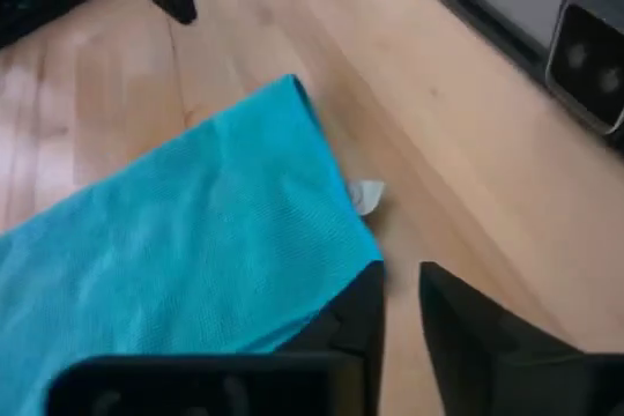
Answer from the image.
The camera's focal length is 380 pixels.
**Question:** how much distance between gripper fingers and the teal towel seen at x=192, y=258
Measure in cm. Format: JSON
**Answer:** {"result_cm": 13.1}

